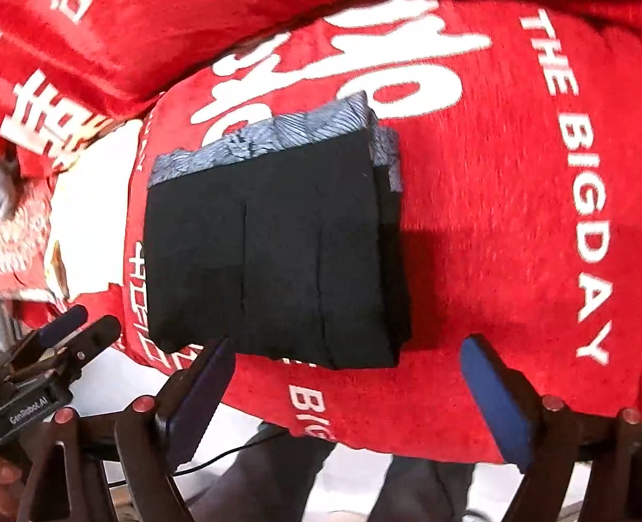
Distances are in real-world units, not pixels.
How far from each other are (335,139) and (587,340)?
0.838 ft

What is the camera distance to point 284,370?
31.7cm

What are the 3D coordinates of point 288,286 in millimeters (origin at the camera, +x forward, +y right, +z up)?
(221, -23, -18)

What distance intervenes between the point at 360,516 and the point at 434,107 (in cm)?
116.2

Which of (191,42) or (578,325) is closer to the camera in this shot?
(578,325)

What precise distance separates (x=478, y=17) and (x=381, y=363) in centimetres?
33.4

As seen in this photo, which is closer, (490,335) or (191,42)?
(490,335)

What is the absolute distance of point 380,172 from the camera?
0.198m

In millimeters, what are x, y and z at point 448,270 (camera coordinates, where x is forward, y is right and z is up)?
(236, 100, -8)

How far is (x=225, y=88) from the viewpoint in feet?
1.236

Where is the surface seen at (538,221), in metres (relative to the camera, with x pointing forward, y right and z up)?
(0.202, 0.169, 0.030)

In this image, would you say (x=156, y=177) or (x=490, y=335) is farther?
(x=156, y=177)

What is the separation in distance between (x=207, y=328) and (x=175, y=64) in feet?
1.286

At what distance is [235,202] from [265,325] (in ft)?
0.330

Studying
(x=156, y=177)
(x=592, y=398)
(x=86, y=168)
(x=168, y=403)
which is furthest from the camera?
(x=86, y=168)

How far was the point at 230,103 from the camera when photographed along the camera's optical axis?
14.47 inches

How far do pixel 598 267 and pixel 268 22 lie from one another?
0.440 meters

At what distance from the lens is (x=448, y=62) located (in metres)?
0.236

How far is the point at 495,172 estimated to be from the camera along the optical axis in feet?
0.715

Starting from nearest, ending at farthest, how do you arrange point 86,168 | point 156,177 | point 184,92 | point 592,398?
1. point 592,398
2. point 156,177
3. point 184,92
4. point 86,168

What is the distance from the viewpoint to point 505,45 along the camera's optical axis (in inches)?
8.14

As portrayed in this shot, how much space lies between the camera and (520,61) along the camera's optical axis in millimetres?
202

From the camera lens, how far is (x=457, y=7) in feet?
0.738
